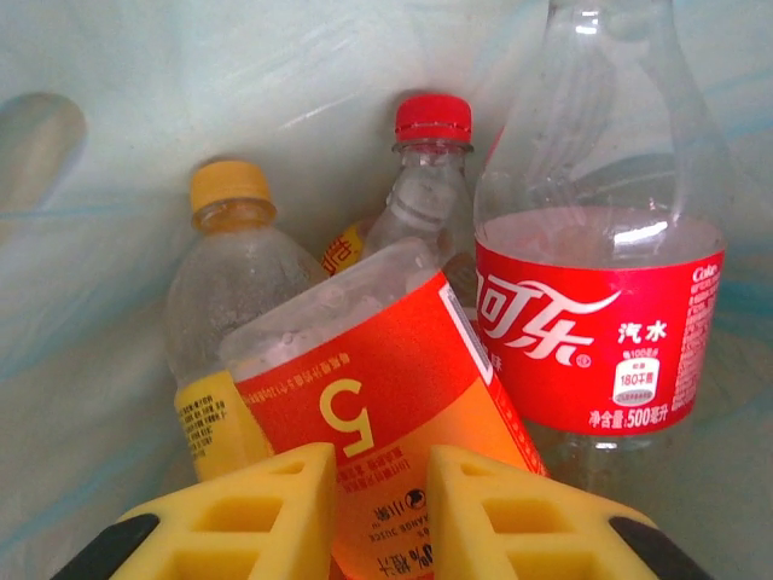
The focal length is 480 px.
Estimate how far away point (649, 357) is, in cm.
11.2
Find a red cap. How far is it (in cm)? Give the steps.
Position in the image: (430, 115)
Edge pixels: (396, 117), (471, 117)
Span in the image = 471 − 396 = 75 px
Actual span ≈ 2.9 cm
Distance from the camera = focal length × actual span / span in the image = 480 × 2.9 / 75 = 18.6 cm
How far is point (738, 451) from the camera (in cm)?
15.7
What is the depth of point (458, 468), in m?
0.079
